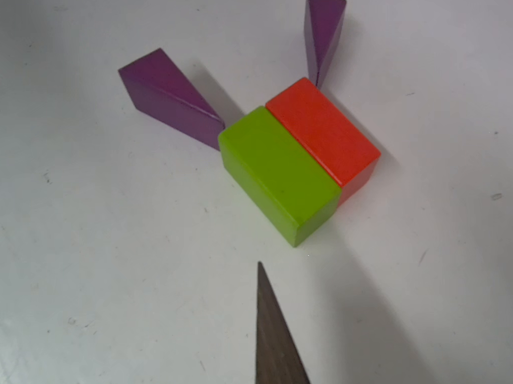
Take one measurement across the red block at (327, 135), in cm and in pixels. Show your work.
True size: about 6.0 cm
Opposite edges: (290, 86), (361, 180)
Size in the image = sqrt((361 - 290)^2 + (180 - 86)^2) = 118 px
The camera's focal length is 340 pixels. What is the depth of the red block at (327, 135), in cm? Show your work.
Distance = focal length * true size / size in the image = 340 * 6.0 / 118 = 17.3 cm
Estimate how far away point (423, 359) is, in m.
0.17
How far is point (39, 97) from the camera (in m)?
0.20
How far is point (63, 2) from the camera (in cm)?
22.9
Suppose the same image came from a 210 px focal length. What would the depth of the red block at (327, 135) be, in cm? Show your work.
Distance = focal length * true size / size in the image = 210 * 6.0 / 118 = 10.7 cm
